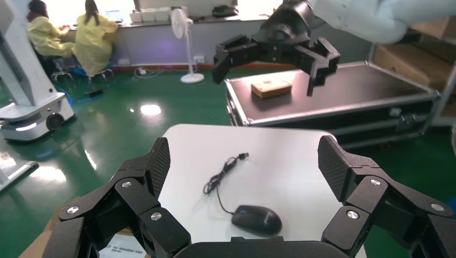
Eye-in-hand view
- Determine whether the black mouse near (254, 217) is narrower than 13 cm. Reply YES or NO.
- YES.
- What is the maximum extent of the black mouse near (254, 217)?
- 11.0 cm.
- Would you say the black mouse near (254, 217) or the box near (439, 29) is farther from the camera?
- The box.
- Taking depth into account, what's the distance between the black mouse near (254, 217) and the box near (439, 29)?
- 185.0 cm.
